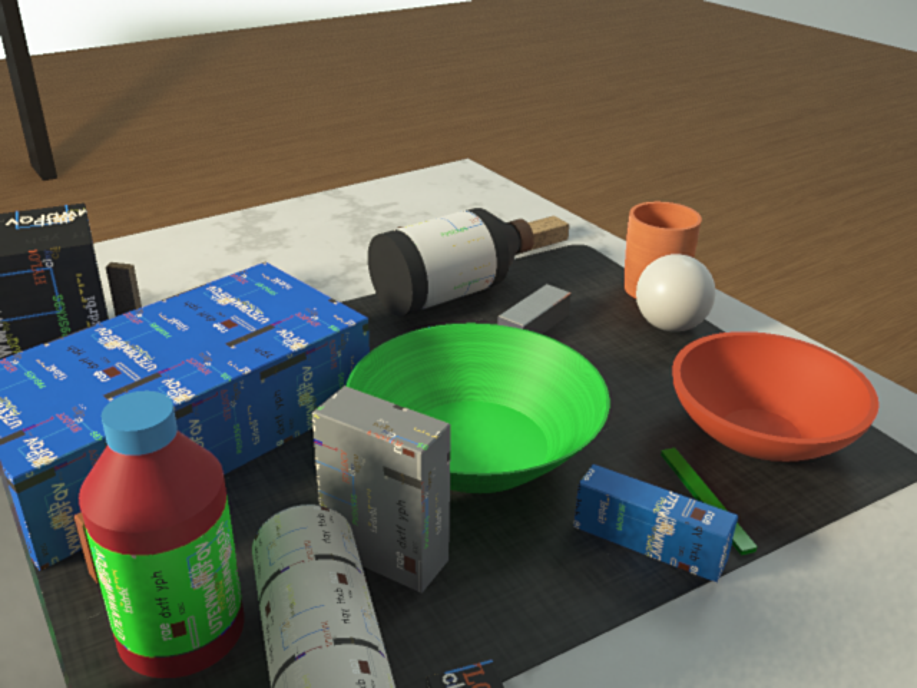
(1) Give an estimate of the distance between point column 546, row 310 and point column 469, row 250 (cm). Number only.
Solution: 8
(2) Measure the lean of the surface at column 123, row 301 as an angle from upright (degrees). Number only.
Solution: 0
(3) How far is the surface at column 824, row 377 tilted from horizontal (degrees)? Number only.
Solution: 56
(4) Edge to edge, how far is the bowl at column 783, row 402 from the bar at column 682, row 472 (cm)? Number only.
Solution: 2
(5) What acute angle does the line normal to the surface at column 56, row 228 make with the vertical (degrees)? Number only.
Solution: 0
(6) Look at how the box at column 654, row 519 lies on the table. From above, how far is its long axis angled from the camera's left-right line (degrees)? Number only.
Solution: 30
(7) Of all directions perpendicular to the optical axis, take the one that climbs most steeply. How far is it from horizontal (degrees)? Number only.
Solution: 58
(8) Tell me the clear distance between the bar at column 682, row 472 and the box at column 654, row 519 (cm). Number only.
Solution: 1
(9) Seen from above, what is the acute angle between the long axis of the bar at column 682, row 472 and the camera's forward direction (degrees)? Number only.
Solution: 18
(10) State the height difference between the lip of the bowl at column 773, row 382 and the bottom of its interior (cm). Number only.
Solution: 4
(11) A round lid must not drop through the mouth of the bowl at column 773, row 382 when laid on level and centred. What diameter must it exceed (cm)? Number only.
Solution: 12
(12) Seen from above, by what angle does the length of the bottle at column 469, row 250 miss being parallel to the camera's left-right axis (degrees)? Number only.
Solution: 36
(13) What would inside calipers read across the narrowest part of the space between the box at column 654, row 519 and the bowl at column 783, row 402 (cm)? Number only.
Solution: 6
